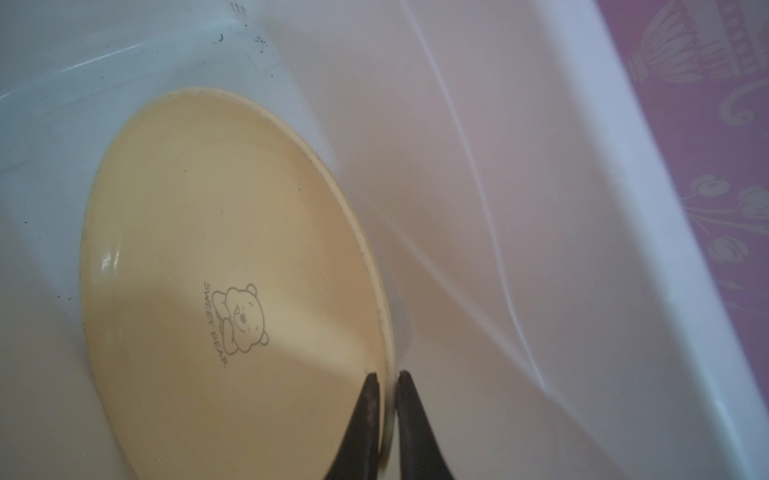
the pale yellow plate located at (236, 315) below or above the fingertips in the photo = above
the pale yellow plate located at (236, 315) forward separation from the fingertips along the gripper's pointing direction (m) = 0.042
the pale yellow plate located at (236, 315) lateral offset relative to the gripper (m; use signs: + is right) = -0.076
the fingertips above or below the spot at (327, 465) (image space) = above
